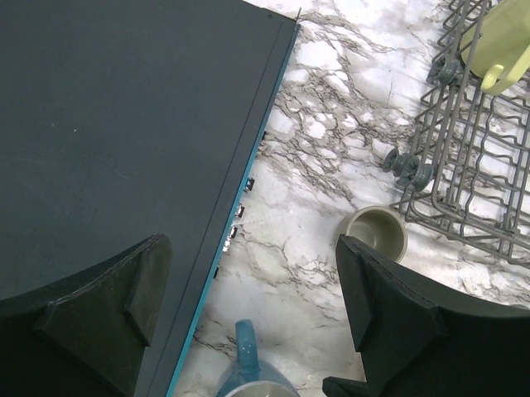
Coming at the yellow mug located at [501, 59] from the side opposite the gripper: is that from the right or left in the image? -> right
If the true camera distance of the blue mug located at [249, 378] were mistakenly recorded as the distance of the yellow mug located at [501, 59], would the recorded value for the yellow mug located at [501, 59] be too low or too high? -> too low
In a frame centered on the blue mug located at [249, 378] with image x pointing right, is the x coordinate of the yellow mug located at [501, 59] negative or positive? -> positive
